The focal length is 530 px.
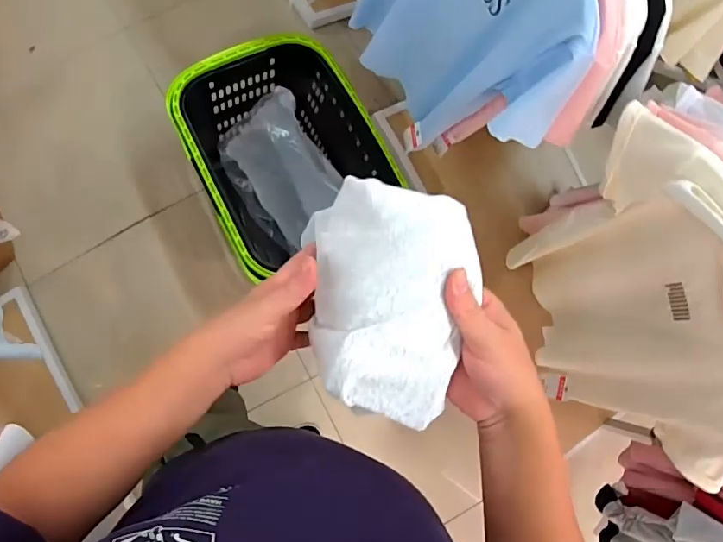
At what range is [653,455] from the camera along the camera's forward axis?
2.904 ft

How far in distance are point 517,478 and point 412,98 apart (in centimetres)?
75.0

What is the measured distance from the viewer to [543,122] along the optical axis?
0.660 meters

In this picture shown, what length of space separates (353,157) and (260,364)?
80.8cm

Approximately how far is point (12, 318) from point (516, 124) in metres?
1.249

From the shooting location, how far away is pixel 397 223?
38.1 centimetres

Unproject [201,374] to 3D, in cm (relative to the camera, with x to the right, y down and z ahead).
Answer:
(-12.5, 8.1, 39.6)

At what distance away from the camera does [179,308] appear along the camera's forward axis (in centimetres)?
135.2

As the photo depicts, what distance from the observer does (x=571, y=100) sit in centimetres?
61.5

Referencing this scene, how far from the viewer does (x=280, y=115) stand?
1210 mm

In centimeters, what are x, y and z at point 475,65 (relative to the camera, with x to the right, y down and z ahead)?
(17.7, -30.4, 73.3)

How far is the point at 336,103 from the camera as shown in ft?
3.701

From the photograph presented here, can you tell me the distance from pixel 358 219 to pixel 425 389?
13.7cm

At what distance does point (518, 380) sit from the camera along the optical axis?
385 mm

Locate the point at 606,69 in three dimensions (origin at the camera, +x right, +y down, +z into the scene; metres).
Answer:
(0.310, -0.252, 0.573)

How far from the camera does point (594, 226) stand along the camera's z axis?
0.763 meters

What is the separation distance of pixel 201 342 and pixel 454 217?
0.215 m
